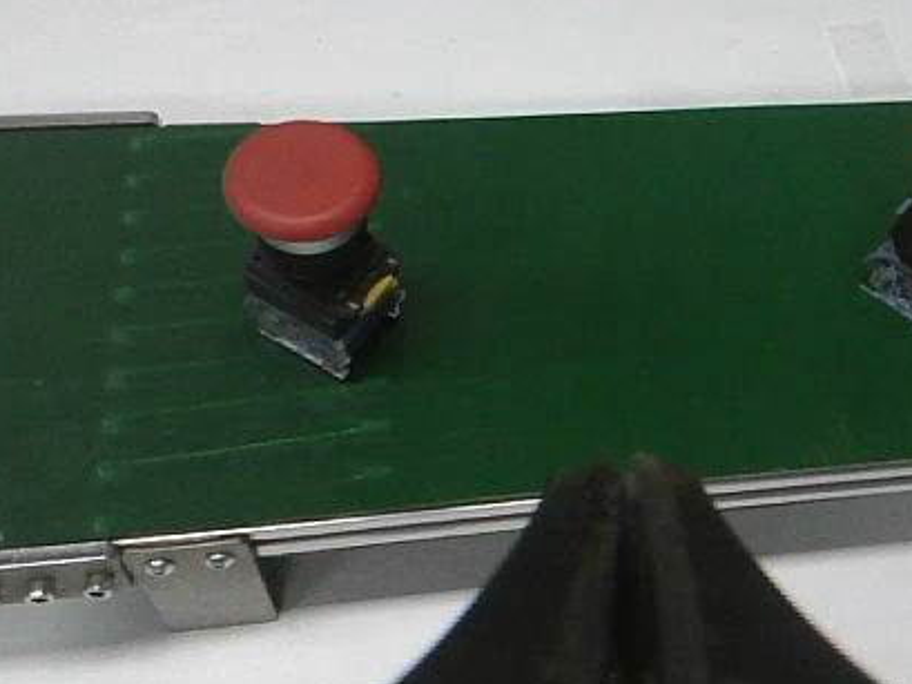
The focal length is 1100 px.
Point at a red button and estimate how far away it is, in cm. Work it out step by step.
Position in the image: (302, 181)
Edges: (224, 181), (380, 181)
Size in pixels = 380 - 224 = 156 px
Actual size ≈ 3.9 cm
Distance = focal length * actual size / size in pixels = 1100 * 3.9 / 156 = 27.5 cm
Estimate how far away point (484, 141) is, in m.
0.39
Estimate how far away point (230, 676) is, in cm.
34.8
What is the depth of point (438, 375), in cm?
33.5
